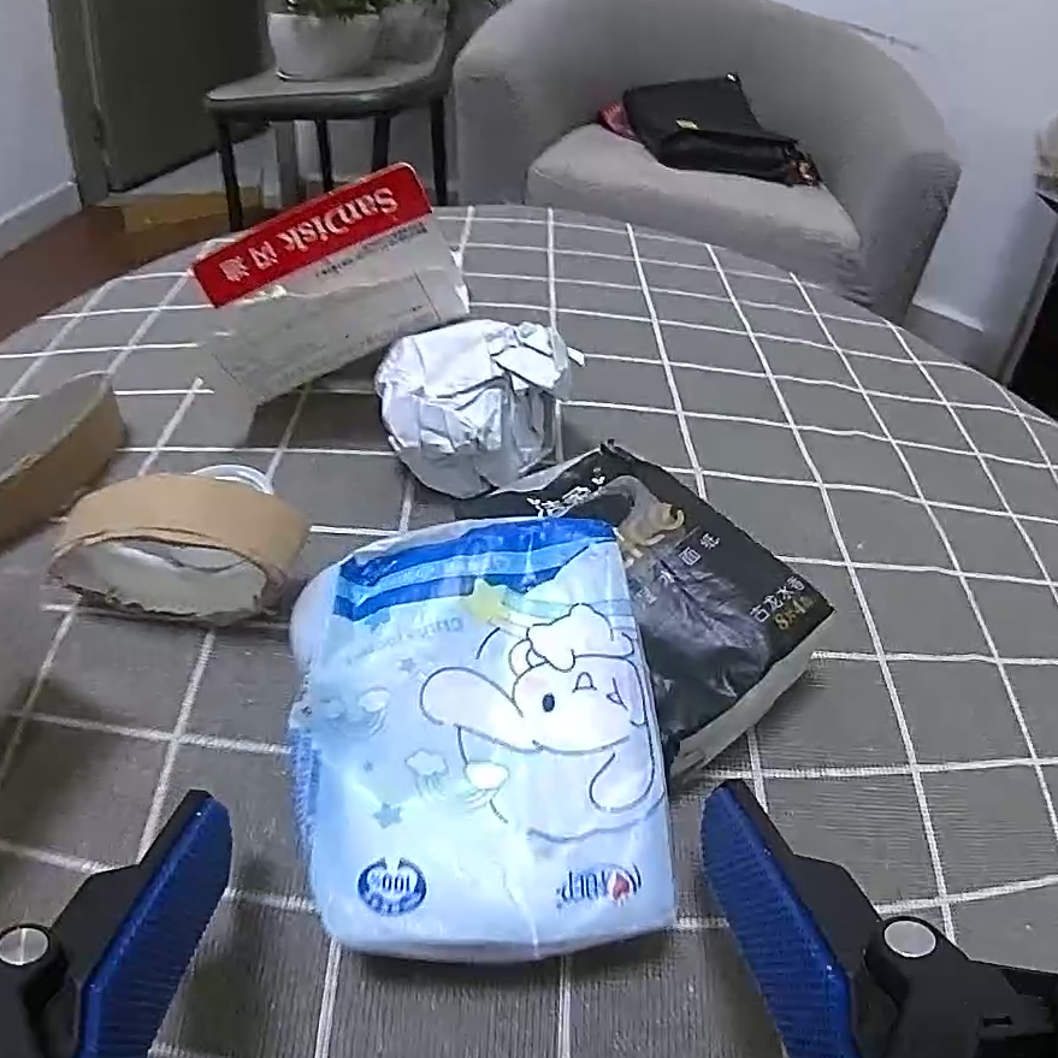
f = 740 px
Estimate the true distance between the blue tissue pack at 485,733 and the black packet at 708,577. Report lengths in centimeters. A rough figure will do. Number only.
6
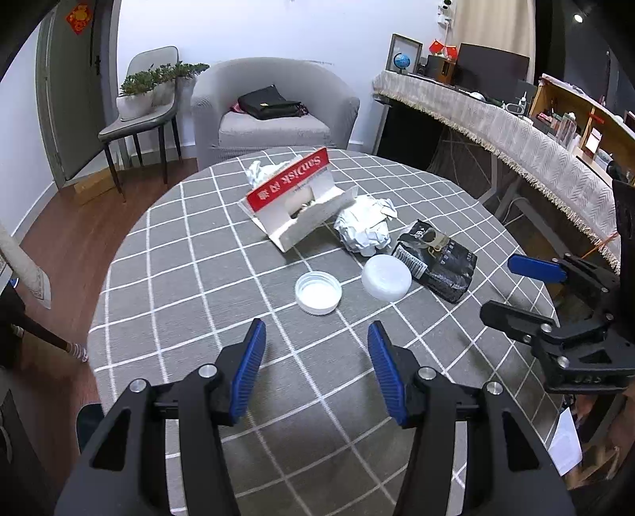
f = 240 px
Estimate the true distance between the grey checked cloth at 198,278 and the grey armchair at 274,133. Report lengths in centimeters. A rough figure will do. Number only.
91
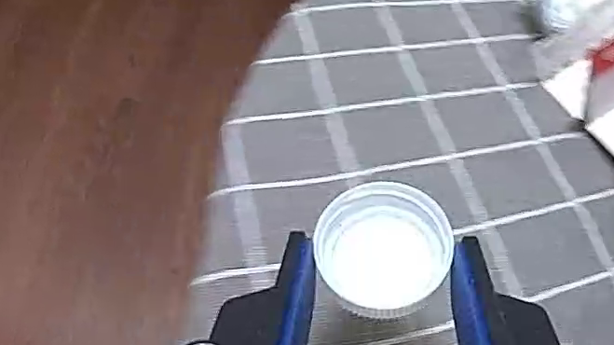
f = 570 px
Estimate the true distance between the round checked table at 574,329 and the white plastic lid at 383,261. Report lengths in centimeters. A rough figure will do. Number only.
9
